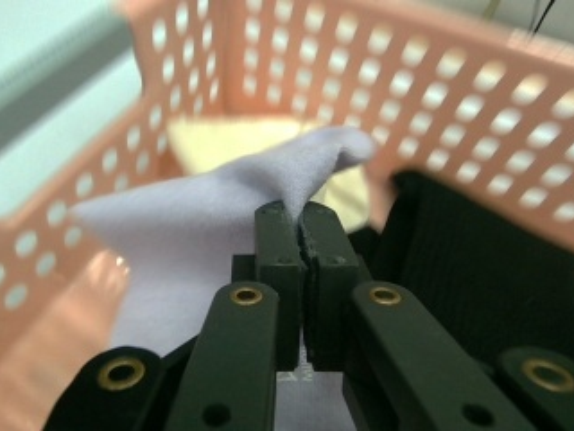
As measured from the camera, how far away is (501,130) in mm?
168

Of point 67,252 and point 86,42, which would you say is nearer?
point 86,42

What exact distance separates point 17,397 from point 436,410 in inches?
6.02

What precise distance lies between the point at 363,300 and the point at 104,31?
0.125 meters

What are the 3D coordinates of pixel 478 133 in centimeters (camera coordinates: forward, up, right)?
(17.4, 3.5, 8.3)

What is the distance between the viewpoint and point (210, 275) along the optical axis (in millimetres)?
138

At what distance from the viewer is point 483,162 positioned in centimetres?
18.3

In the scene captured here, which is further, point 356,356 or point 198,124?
point 198,124

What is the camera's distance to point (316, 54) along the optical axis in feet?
0.593

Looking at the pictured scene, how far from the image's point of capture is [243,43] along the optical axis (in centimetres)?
19.3

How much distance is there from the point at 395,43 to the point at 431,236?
0.080 meters

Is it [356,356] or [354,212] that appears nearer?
[356,356]

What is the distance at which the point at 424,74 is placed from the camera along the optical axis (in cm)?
16.6

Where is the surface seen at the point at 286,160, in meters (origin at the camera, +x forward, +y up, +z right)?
(0.117, 0.016, 0.000)

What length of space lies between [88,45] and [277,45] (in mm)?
89

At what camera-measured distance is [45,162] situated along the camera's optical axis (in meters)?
0.135

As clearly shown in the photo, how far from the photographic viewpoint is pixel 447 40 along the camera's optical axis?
15.3 cm

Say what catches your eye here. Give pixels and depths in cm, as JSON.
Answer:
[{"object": "cream cloth", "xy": [217, 142], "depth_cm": 18.5}, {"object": "pink perforated plastic basket", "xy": [510, 115], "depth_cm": 16.3}]
